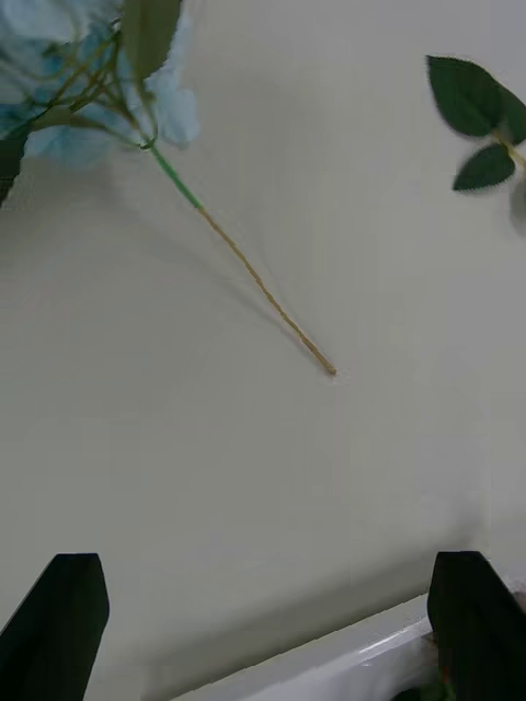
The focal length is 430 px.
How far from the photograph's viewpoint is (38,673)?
7.3cm

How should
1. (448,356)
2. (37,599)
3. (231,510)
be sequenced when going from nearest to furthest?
(37,599) < (231,510) < (448,356)

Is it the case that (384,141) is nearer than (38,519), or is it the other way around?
(38,519)

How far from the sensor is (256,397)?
314 mm

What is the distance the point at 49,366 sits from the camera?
27.7 centimetres

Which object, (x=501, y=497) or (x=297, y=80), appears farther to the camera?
(x=501, y=497)

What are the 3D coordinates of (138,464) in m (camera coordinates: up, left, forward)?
(-0.078, 0.082, 0.296)

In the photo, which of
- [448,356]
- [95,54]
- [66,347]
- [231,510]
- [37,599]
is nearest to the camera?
[37,599]

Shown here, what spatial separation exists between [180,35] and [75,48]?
12.8 cm

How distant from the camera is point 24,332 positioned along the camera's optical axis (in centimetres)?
27.2

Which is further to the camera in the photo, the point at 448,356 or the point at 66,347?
the point at 448,356

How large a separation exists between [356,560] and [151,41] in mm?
376

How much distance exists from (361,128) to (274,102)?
2.70 inches

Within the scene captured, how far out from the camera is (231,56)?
0.960 ft

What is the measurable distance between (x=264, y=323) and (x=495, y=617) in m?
0.24

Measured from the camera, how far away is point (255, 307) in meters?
0.31

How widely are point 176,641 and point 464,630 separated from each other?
0.950 ft

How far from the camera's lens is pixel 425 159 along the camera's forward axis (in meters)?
0.34

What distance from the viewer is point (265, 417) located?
0.32 metres

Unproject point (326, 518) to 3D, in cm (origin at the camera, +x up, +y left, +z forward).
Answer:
(-13.0, -5.3, 33.5)

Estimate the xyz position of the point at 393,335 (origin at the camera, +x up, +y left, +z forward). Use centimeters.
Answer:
(1.3, -10.7, 33.9)

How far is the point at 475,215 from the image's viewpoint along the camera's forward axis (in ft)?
1.15

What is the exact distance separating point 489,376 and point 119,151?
33.6cm
